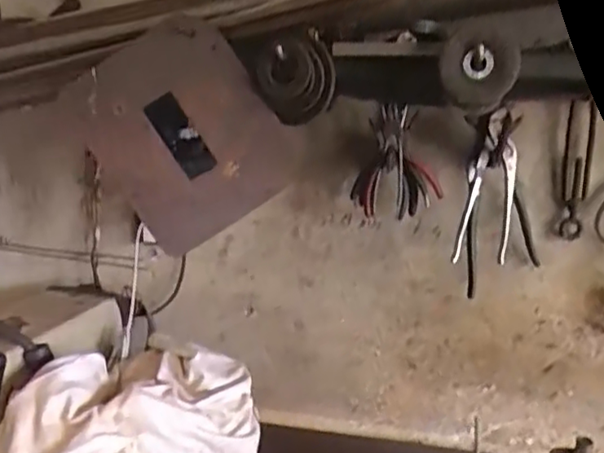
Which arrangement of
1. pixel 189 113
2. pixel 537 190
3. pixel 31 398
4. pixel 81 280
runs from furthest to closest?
pixel 81 280
pixel 537 190
pixel 31 398
pixel 189 113

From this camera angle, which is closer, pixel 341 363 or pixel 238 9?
pixel 238 9

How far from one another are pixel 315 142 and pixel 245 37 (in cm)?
27.5

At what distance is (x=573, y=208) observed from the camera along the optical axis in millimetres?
898

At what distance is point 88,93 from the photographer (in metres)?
0.601

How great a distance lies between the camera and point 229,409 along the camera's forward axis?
76.8 centimetres

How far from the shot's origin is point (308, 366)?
3.423ft

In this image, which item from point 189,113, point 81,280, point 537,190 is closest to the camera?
point 189,113

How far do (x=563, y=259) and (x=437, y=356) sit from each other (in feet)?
0.807

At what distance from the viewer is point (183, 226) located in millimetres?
695

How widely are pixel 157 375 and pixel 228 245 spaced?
0.274 meters

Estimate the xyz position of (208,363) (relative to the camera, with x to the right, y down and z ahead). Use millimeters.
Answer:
(-122, 179, 814)

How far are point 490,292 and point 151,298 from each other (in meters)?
0.543

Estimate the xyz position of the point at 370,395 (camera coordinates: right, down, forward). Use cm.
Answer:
(11.3, 27.9, 103.2)

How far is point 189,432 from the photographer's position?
0.714m

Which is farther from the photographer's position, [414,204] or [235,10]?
[414,204]

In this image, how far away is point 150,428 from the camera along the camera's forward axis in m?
0.690

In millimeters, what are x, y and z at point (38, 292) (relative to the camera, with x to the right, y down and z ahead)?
(-408, 102, 969)

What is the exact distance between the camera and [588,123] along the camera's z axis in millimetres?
863

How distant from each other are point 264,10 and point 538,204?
49.6 centimetres

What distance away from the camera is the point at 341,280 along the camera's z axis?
1002 mm

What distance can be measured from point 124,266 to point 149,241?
0.060m

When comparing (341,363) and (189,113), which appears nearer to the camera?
(189,113)
